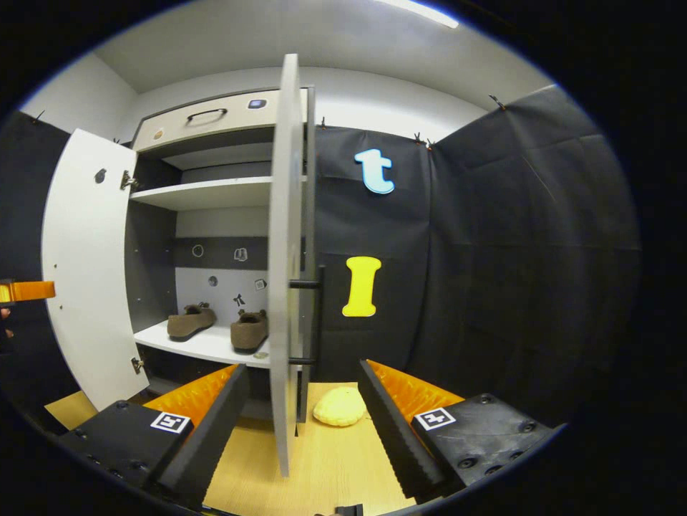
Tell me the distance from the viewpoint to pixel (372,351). roughly 1.054 metres
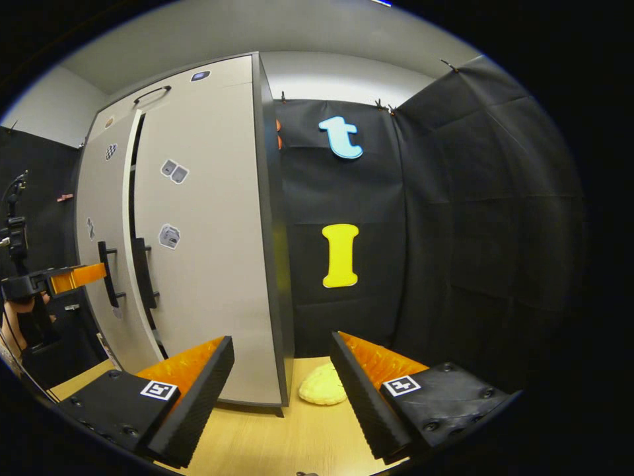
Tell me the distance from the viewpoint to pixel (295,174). roughly 0.911 metres
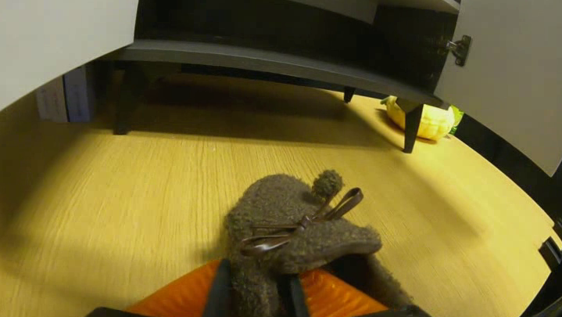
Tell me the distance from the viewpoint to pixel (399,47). roughly 0.427 metres
